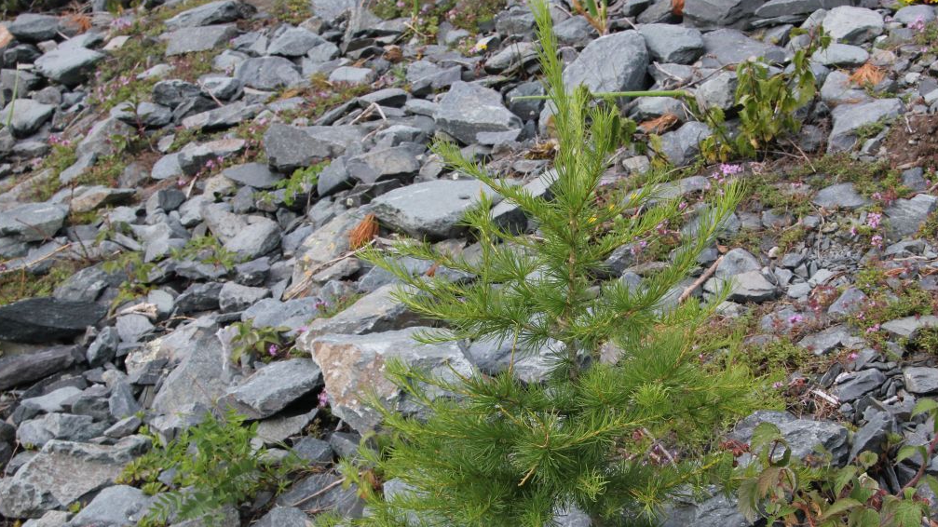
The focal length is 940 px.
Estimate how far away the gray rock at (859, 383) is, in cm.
398.0
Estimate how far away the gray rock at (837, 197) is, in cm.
500.0
